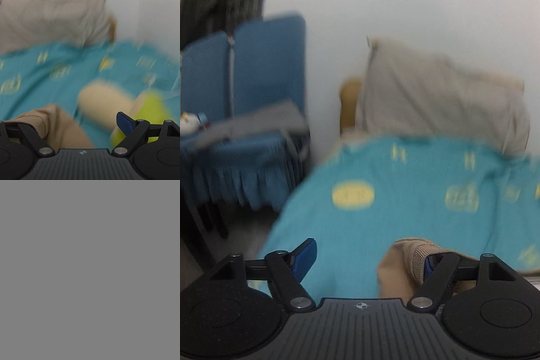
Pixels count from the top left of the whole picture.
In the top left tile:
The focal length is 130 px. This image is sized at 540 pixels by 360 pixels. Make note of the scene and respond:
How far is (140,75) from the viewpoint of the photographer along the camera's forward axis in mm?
383

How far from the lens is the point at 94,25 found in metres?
0.623

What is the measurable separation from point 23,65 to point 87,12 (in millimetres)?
448

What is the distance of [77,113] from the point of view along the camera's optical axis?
24.4cm

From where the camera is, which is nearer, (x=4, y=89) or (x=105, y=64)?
(x=4, y=89)

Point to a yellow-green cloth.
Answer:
(150, 111)

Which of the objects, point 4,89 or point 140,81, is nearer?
point 4,89

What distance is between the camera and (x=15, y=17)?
19.73 inches

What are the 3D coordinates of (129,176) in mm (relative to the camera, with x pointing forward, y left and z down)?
(41, -16, 35)

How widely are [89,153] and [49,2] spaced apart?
0.746 meters

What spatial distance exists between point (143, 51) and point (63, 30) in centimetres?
41.9

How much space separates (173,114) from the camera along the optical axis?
247mm

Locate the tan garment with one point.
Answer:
(61,124)

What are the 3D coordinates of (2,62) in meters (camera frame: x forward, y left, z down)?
(0.419, 0.353, -0.108)

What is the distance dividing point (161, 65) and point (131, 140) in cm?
49.4

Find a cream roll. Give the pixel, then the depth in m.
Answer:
(102,101), 0.196 m

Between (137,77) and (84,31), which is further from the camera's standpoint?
(84,31)

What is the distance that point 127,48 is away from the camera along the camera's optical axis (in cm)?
59.2

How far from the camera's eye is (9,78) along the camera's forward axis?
0.327m

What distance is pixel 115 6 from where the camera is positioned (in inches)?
29.99
